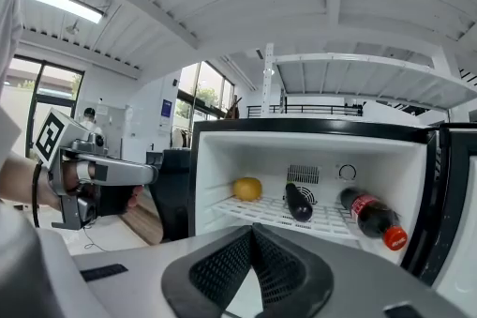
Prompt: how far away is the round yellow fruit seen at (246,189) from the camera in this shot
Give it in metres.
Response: It's 0.329 metres away.

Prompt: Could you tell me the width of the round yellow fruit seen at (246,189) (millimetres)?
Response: 73 millimetres or so.

